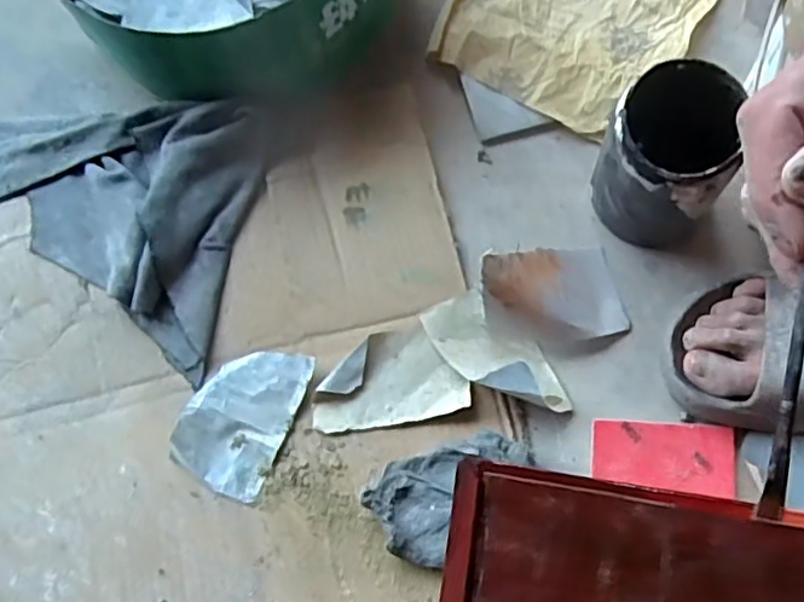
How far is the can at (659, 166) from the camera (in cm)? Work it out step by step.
Edges: (669, 60), (669, 248)
Physical size ≈ 13.3 cm
Size in the image = 248 − 60 = 188 px
Focal length ≈ 690 px
Distance from the camera = focal length × physical size ÷ size in the image = 690 × 13.3 ÷ 188 = 48.8 cm
